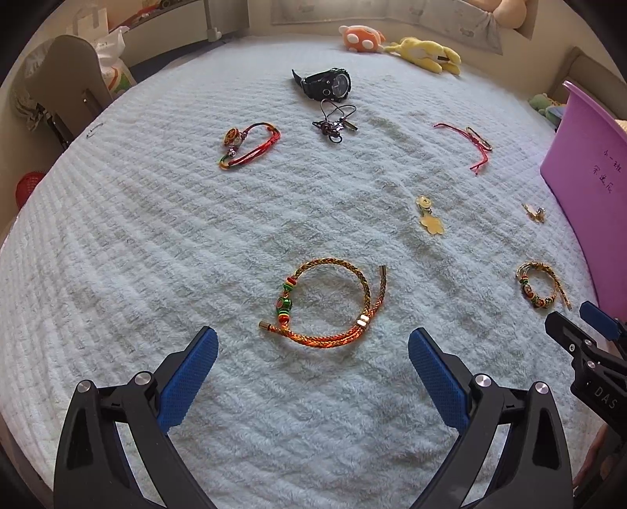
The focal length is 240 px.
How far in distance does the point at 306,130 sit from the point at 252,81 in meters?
0.23

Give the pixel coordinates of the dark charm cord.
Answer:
[334,124]

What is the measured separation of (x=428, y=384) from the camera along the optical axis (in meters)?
0.09

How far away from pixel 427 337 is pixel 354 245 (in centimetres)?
7.8

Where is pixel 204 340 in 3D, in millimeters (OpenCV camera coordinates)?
(-50, 36, 98)

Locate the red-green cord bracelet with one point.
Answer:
(251, 146)

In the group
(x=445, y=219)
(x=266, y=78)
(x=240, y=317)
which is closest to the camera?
(x=240, y=317)

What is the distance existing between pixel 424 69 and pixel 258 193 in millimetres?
687

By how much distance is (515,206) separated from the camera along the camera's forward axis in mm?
192

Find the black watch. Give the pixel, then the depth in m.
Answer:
(327, 83), 0.258 m

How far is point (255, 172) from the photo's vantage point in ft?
0.64

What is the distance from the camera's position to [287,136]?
0.23 meters

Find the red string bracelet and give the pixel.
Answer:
[474,139]

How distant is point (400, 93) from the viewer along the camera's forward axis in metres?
0.32

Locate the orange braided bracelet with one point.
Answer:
(327, 304)

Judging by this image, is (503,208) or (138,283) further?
(503,208)

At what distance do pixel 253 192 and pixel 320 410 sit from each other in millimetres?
160

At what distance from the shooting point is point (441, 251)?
0.15 m

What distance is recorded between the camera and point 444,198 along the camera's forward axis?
185 mm

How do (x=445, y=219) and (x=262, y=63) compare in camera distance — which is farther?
(x=262, y=63)

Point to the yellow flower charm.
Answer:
[430,219]

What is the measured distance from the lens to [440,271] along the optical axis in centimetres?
14.8

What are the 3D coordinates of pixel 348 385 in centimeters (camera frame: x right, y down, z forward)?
(1.8, 6.5, 11.4)
